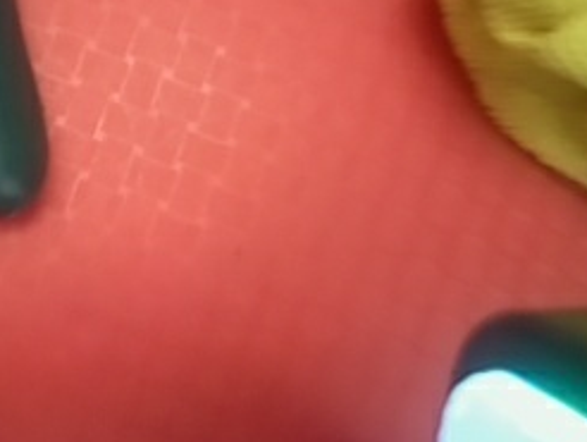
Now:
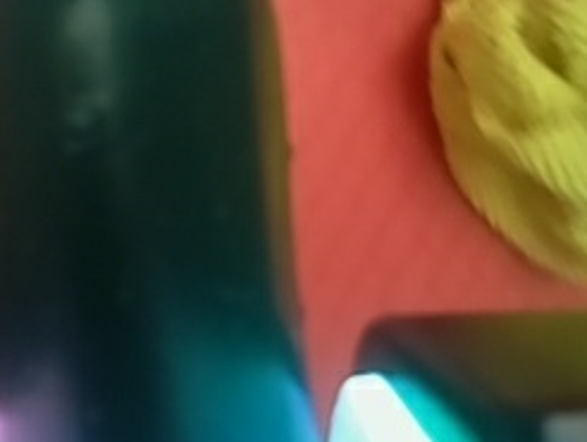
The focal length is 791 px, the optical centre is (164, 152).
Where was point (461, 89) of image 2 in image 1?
[475, 11]
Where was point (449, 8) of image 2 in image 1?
out of view
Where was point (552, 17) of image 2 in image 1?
out of view
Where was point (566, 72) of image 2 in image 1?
out of view
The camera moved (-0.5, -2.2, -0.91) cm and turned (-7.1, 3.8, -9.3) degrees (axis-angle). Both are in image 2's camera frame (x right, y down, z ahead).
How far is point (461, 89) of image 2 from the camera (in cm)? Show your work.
Match in image 1: (475, 11)
Lens distortion: small
Corrected for the turn = (475, 11) rotated by (7.1, -3.8, 9.3) degrees = (450, -39)
Disparity in y = -39 - 89 = -128 px
Pixels from centre = -39 - 152 = -191 px
Depth = (focal length × move down - pixels from centre × move ahead) / disparity = (791 × (-2.2) - (-191) × (-0.91)) / (-128) = (-1740.2 - 173.81) / (-128) = -1914.01 / (-128) = 15.0 cm
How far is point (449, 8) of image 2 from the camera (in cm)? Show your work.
Match in image 1: out of view, so can't triangulate
Depth ≈ 15.5 cm
